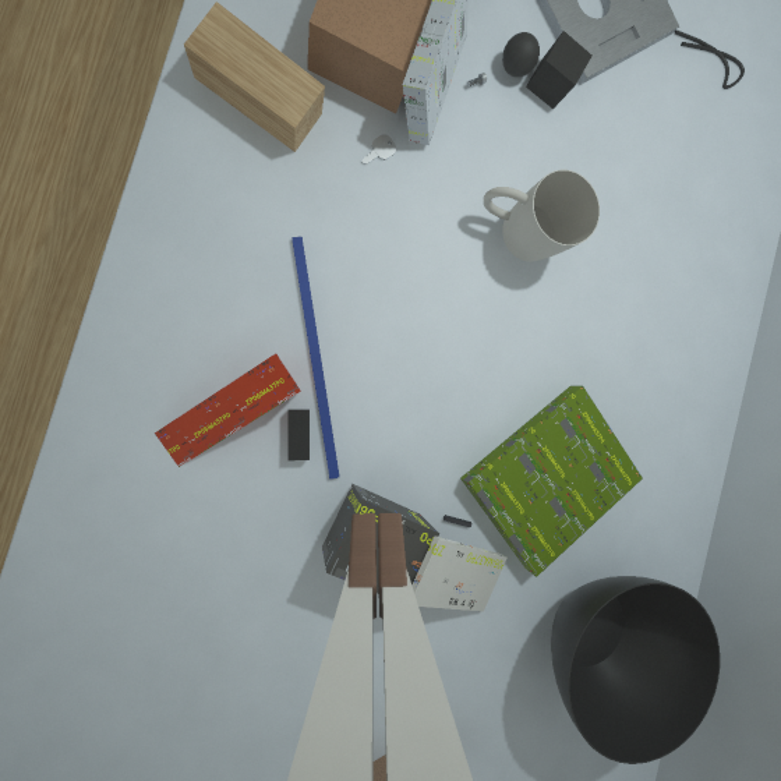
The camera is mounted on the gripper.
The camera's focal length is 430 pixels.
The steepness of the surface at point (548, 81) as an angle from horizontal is 90°.
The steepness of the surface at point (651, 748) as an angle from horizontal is 83°.
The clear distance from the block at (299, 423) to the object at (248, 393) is 0.4 in.
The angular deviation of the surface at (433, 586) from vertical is 59°.
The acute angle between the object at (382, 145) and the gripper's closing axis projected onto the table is 38°.
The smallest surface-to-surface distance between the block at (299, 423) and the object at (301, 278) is 0.4 in.
